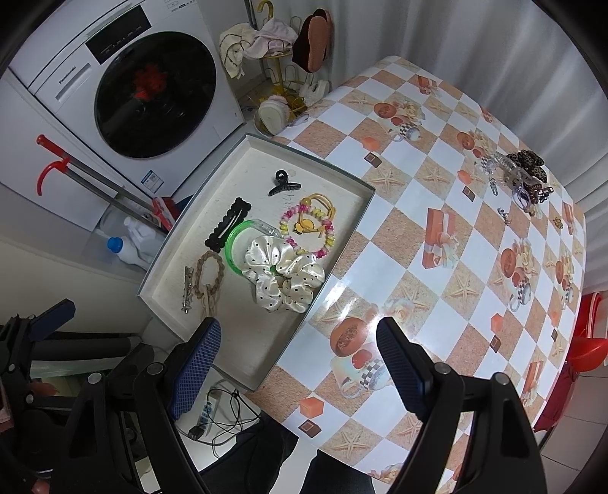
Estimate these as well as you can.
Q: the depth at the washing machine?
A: 25.9 inches.
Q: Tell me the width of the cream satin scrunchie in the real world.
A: 3.5 inches.
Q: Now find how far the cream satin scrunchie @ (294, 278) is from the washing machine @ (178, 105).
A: 33.6 inches.
